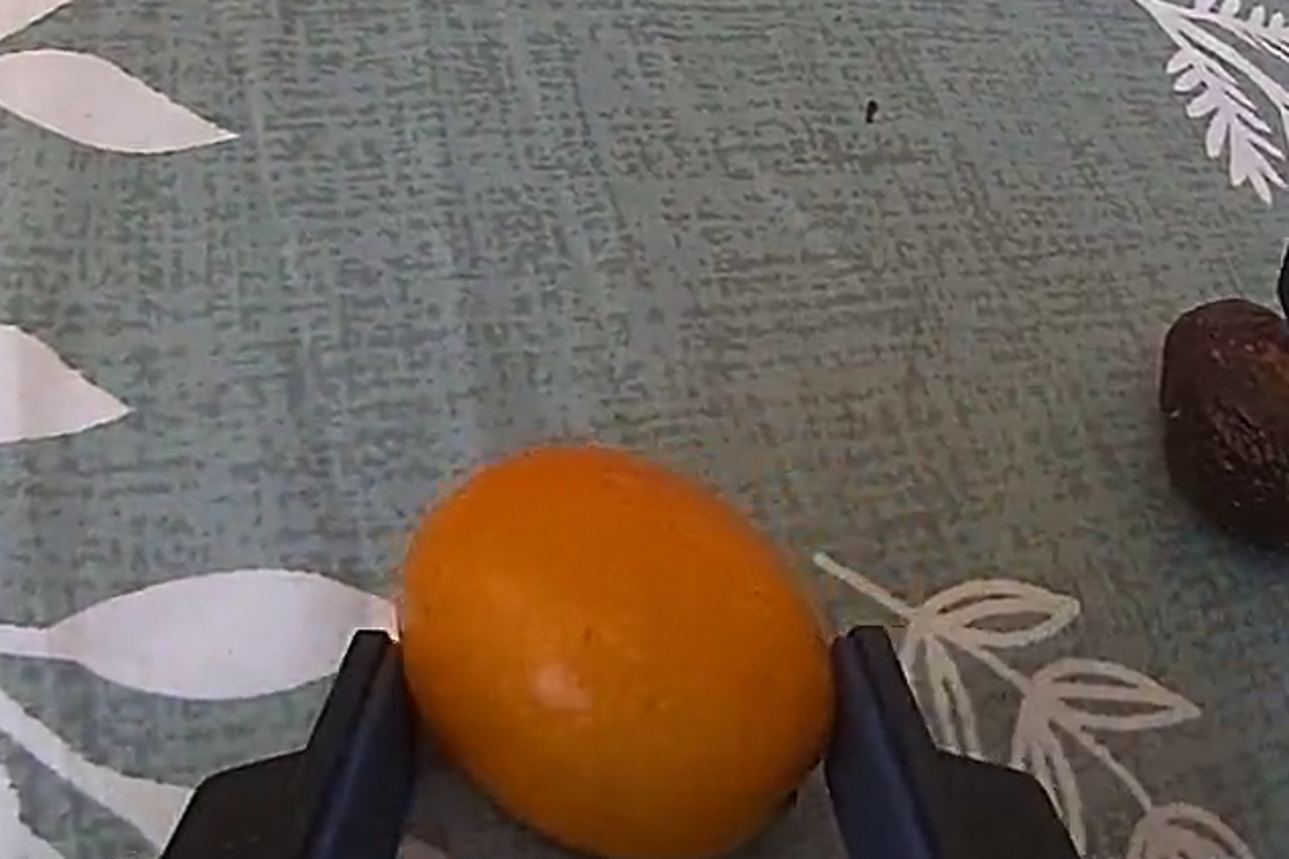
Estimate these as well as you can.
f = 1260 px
nearest pick (the orange fruit at x=614, y=648, the dark brown fruit at x=1267, y=445) = the orange fruit
